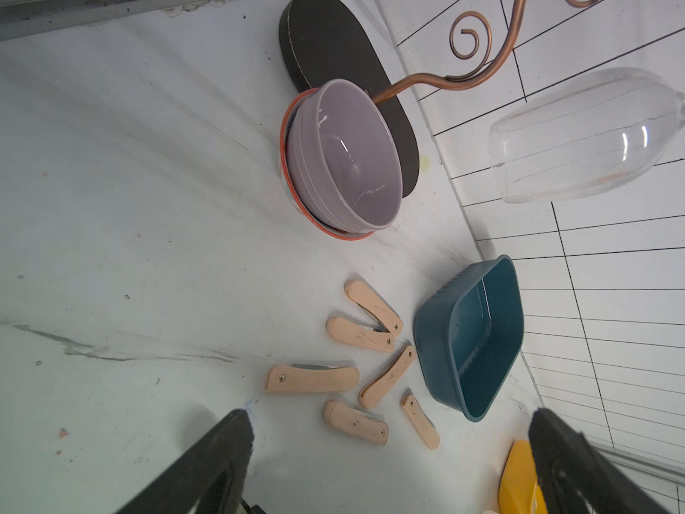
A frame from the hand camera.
Measure the surface at (171, 149) to the surface at (598, 409), straight line. Answer in a sentence. -> They're about 95.2 cm apart.
Which is the far one, the surface at (598, 409) or the surface at (407, 397)? Answer in a sentence. -> The surface at (598, 409) is the more distant one.
Of the surface at (459, 360) and the surface at (171, 149), which lies nearer to the camera? Tell me briefly. -> Going with the surface at (171, 149).
whats closer to the camera the surface at (122, 142) or the surface at (328, 68)
Answer in a sentence. -> The surface at (122, 142) is closer to the camera.
Say the depth of the surface at (169, 20). Tell me briefly. -> Estimated at 23.3 cm.
Please compute the straight-line distance between the surface at (122, 142) and the surface at (459, 360). Answer in a sentence. -> The distance is about 46.5 cm.
Based on this photo, what's the distance between the surface at (407, 397) and the surface at (169, 20)? Tell me briefly. -> Best guess: 41.0 cm.
